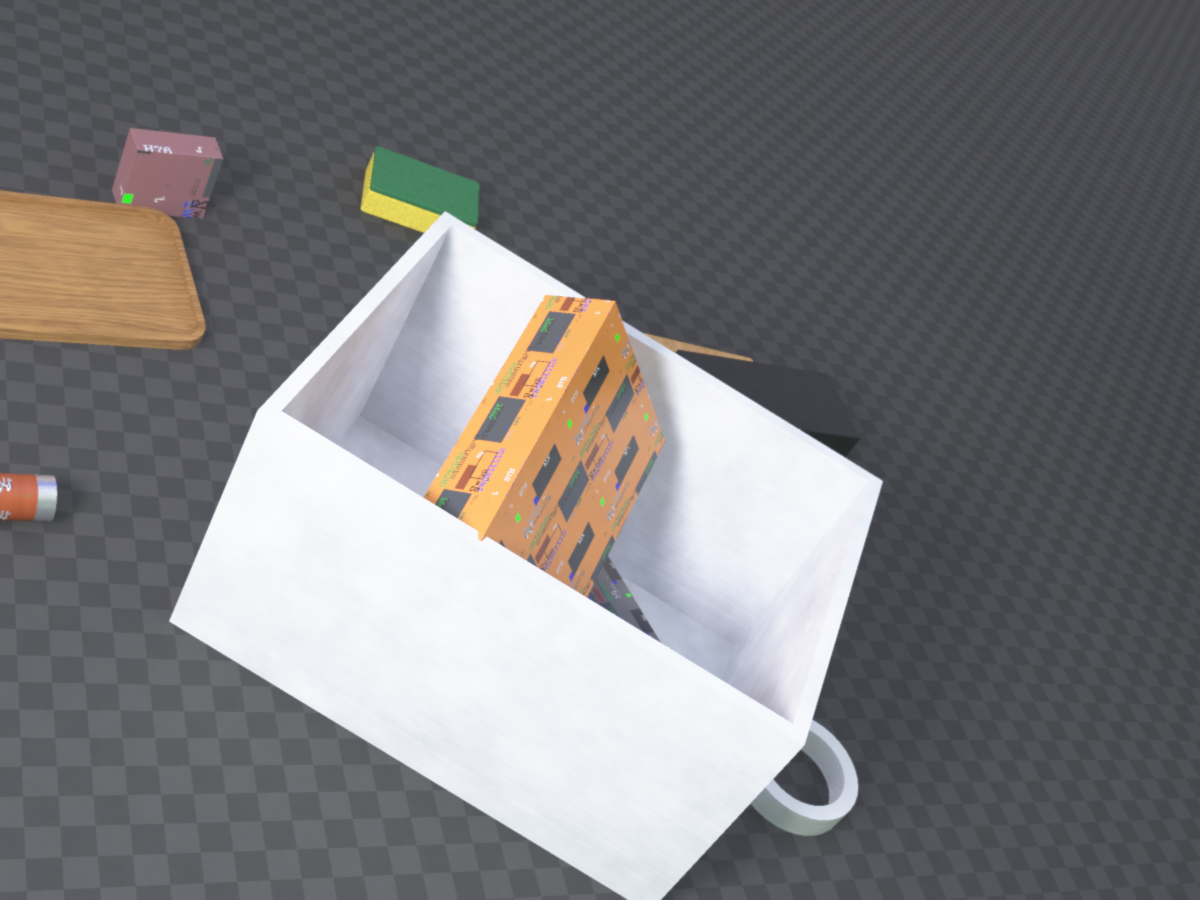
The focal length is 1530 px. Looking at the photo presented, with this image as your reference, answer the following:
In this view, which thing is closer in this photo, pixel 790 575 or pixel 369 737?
pixel 369 737

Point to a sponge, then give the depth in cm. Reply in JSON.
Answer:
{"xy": [416, 192], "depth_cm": 152.4}

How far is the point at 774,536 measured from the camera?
1244 millimetres

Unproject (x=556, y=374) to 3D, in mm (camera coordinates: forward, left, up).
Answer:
(1041, 30, 51)

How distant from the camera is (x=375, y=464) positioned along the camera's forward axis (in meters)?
1.281

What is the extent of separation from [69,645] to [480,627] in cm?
28.6

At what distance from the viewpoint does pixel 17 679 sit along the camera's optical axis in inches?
39.53

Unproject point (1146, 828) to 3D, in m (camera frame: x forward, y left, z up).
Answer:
(1.398, -0.499, -0.345)

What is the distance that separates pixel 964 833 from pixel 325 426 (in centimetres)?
63.1

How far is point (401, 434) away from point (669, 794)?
434 mm

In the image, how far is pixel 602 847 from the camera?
1074 millimetres

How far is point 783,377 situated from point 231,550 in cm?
67.1

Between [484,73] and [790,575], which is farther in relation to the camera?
[484,73]

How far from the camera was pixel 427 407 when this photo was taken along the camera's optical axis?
128.5cm

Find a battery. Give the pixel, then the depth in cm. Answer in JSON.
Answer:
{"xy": [27, 497], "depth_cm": 107.0}

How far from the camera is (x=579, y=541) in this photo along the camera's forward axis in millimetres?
1076

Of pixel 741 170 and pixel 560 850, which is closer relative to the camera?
pixel 560 850

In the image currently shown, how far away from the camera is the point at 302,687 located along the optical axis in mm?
1081

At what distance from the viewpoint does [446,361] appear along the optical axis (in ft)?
4.108
